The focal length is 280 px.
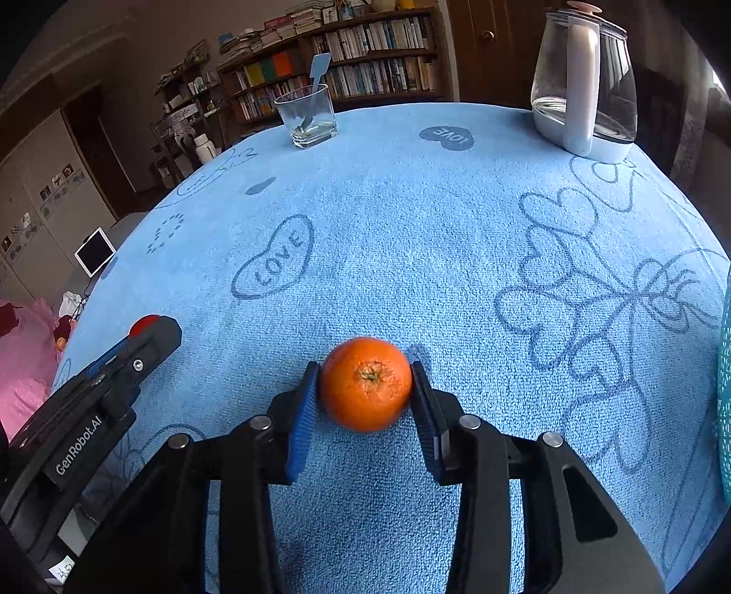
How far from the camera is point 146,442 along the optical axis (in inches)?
4.80

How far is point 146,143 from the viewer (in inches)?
88.94

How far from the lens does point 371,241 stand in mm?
185

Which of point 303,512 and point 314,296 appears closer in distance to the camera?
point 303,512

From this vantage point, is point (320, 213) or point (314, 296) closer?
point (314, 296)

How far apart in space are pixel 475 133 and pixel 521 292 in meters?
0.233

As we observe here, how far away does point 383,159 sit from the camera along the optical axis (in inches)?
9.97

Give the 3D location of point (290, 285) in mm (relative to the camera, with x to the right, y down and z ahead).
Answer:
(-46, -9, 177)

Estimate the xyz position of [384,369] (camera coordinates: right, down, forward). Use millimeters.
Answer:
(8, 26, 101)

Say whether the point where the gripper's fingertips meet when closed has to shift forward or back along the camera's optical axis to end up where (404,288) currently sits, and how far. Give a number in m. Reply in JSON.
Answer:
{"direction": "forward", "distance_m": 0.028}

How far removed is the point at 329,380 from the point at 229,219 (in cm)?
21.1

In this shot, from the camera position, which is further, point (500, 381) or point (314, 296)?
point (314, 296)

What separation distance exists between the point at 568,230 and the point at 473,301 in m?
0.099

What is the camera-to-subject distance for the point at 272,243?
20.5 centimetres

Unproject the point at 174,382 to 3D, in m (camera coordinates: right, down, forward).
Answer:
(-0.122, 0.054, 0.147)

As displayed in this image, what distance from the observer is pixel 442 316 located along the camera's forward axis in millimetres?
141

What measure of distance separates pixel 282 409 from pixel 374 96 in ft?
5.843

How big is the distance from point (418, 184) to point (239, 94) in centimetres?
227.6

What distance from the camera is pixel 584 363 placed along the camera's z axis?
105mm

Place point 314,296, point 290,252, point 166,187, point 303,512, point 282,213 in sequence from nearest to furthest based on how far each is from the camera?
point 303,512, point 314,296, point 290,252, point 282,213, point 166,187

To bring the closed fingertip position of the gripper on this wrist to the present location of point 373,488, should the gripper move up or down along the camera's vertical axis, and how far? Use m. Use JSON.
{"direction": "down", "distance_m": 0.042}

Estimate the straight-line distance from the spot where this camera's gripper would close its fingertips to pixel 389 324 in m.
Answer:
0.031

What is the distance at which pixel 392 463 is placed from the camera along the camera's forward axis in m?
0.103

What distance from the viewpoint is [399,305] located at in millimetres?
151

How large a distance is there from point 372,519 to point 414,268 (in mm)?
135

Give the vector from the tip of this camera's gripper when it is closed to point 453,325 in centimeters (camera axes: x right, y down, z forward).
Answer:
(4.5, -2.3, 0.8)

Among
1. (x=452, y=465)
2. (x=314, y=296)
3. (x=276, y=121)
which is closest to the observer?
(x=452, y=465)
